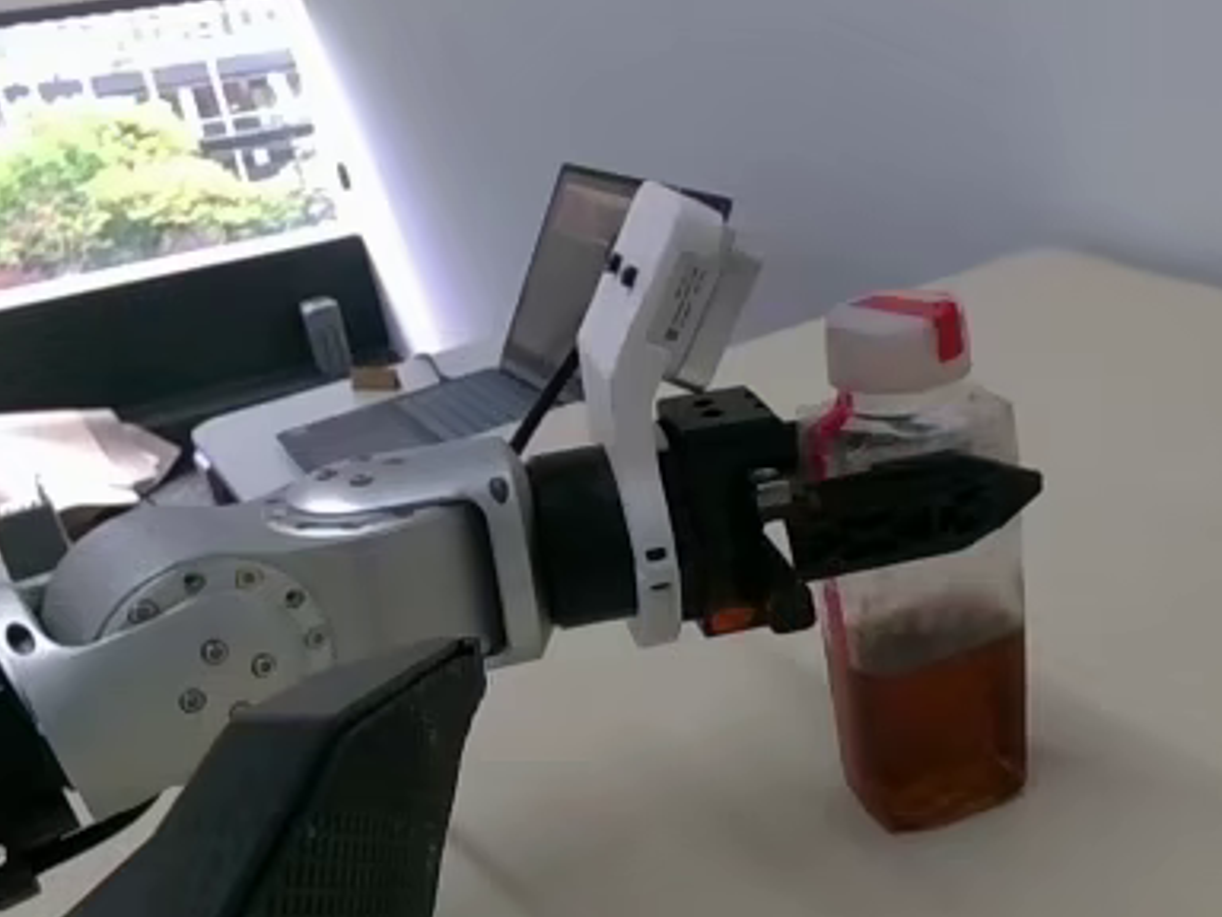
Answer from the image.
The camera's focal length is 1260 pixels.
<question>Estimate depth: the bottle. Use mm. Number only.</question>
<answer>352</answer>
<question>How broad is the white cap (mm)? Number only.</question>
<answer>36</answer>
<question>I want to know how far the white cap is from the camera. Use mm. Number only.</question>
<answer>318</answer>
